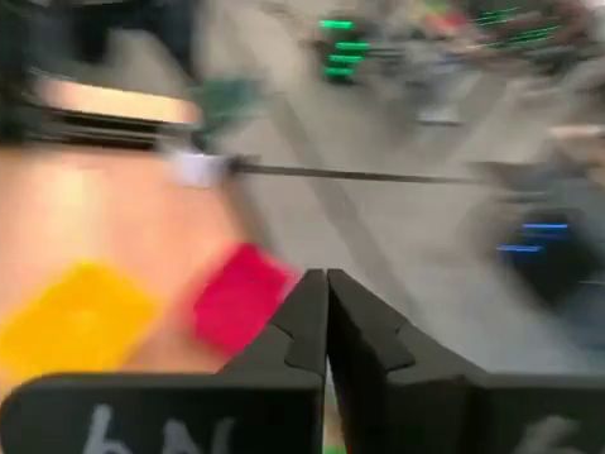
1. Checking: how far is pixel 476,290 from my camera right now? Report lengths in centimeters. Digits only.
239.8
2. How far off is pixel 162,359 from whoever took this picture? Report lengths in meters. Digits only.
0.520
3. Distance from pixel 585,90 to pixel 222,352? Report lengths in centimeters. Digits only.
439.2
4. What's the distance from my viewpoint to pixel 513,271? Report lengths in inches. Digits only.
101.0
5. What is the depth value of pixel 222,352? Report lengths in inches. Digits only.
22.2
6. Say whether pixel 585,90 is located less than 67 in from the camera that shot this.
nope
